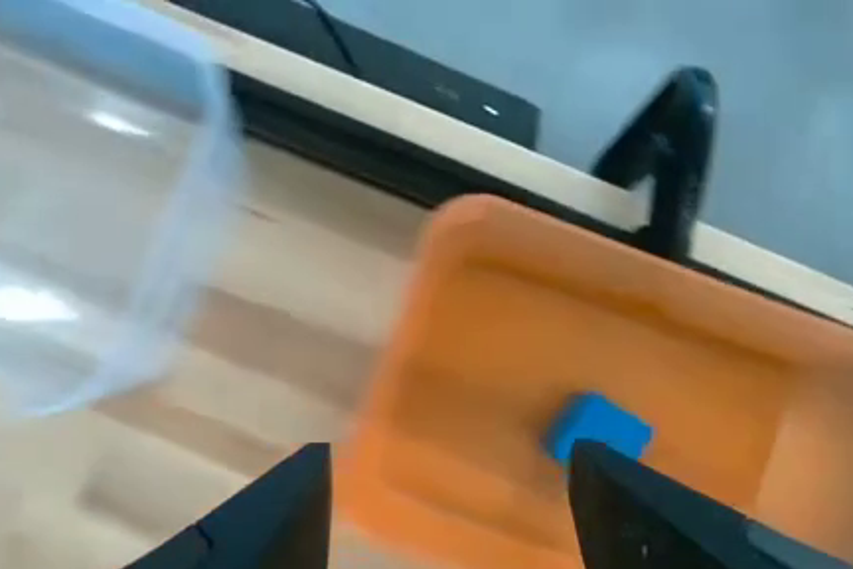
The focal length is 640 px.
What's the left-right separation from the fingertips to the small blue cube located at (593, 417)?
Right by 6.9 cm.
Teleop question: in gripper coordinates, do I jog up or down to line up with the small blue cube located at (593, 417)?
Down.
